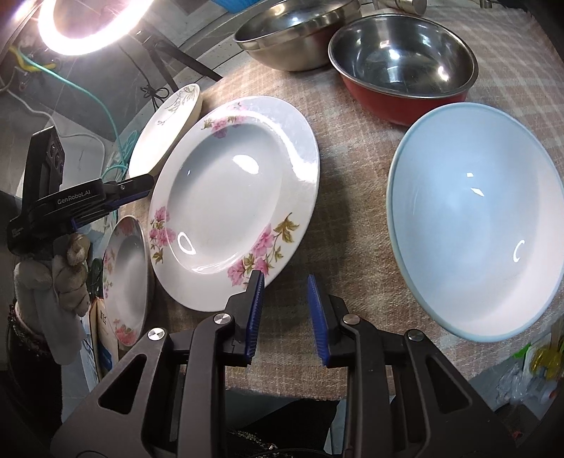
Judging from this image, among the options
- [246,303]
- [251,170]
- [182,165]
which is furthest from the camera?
[182,165]

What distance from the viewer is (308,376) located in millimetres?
127

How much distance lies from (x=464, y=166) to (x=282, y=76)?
0.718ft

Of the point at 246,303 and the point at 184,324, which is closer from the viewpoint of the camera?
the point at 246,303

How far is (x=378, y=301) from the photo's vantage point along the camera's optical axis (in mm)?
122

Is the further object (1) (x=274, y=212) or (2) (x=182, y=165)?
(2) (x=182, y=165)

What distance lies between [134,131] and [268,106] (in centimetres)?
52.0

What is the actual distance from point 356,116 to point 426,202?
10.5 centimetres

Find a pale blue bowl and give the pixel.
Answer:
[472,218]

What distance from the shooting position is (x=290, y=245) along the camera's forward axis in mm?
130

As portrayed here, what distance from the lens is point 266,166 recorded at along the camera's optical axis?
0.572 feet

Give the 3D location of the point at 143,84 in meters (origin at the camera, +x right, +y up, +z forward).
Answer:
(-0.355, 0.352, 0.385)

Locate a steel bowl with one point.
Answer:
[292,31]

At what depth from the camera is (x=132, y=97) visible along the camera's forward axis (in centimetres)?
40.7

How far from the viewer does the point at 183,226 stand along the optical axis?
0.674ft

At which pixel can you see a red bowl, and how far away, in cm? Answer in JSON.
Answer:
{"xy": [402, 67], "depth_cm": 12.8}

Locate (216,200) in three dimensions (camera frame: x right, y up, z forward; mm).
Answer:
(-63, 21, 196)

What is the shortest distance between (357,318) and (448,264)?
0.068 metres

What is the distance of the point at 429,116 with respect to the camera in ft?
0.251

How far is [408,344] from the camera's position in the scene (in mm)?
61
